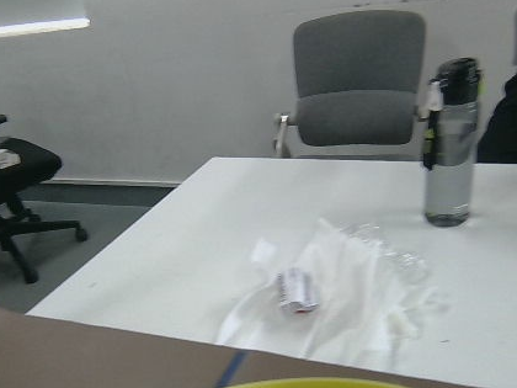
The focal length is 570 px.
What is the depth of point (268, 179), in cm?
110.7
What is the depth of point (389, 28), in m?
1.817
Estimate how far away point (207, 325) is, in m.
0.715
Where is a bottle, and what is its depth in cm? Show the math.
Pixel: (451, 134)
Opposite edges: (444, 226), (455, 59)
Size in the image = √((455 - 444)² + (226 - 59)²) = 167 px
True size ≈ 23.9 cm
Depth = focal length × true size / size in the image = 570 × 23.9 / 167 = 81.6 cm
